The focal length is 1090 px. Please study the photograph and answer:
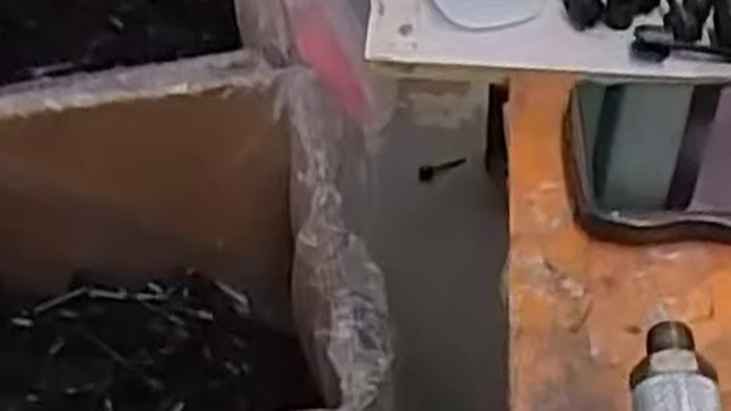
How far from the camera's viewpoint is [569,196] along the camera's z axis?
16.77 inches

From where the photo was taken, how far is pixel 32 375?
2.993ft

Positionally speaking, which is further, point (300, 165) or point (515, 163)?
point (300, 165)

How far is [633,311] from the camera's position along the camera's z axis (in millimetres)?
385

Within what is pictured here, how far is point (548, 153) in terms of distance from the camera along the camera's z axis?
17.15 inches

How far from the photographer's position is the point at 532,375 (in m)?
0.376

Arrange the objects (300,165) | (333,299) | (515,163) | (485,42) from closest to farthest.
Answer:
(515,163) < (485,42) < (333,299) < (300,165)

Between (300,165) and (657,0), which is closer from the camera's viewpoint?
(657,0)

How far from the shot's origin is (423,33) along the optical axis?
480 mm

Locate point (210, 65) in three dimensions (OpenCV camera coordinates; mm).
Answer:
(-118, -108, 853)

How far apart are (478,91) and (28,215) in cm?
69.2

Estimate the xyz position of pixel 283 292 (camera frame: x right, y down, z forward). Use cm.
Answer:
(-7.1, 7.5, 98.4)

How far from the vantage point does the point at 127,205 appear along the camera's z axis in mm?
856

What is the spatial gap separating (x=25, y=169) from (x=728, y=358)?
1.984 ft

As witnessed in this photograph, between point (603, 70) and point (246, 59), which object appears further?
point (246, 59)

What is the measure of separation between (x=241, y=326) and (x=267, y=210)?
175 mm

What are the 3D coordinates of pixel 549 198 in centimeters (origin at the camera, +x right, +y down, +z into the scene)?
(7.3, -0.3, 42.7)

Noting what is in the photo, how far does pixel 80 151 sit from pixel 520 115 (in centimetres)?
47.4

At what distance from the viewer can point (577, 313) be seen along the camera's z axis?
1.278ft

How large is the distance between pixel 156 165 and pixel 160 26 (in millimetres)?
262

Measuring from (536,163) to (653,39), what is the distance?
0.289 feet

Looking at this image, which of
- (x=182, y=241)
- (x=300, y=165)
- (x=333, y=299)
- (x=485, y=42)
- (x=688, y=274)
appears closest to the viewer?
(x=688, y=274)

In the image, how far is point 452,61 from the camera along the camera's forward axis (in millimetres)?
474
